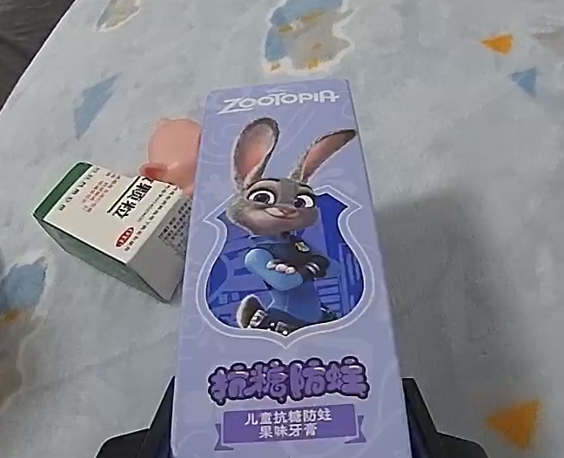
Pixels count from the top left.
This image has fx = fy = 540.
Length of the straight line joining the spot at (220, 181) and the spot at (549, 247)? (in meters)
0.111 meters
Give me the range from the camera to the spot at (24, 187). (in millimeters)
307 millimeters
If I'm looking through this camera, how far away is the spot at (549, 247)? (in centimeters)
16.4 centimeters
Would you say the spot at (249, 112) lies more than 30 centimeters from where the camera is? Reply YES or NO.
NO
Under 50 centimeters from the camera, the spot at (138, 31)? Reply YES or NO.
YES
